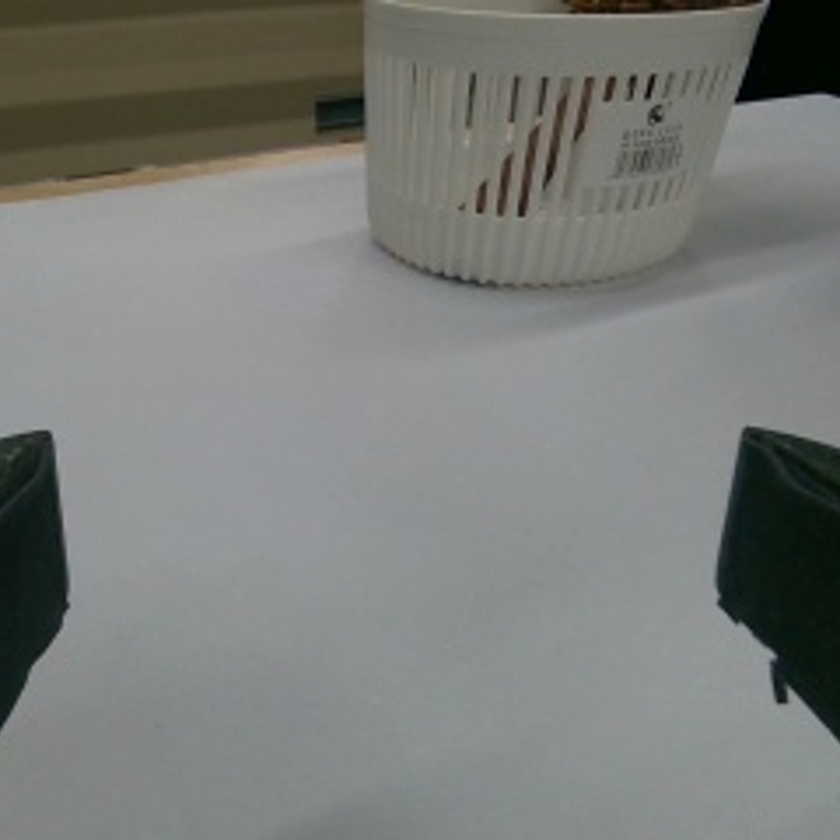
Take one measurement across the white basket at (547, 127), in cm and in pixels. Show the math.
Real size ≈ 13.8 cm
Edge pixels: (369, 141), (719, 141)
Size in the image = 719 - 369 = 350 px
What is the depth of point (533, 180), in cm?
27.9
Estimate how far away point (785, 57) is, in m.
0.95
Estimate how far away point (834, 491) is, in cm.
7.6
